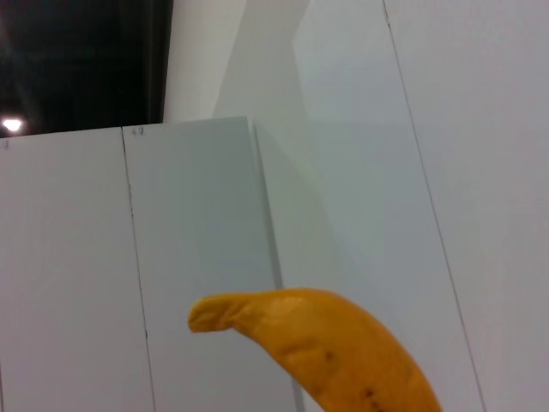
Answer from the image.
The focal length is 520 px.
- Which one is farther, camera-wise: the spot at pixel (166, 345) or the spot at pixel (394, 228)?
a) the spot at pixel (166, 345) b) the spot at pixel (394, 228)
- a)
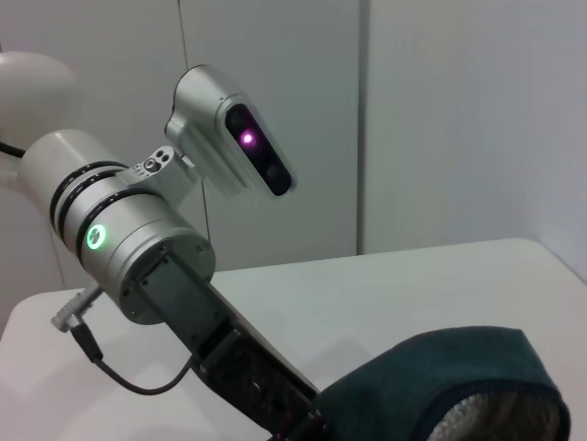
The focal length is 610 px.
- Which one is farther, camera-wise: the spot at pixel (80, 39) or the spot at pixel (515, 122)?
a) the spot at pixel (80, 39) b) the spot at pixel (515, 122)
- a)
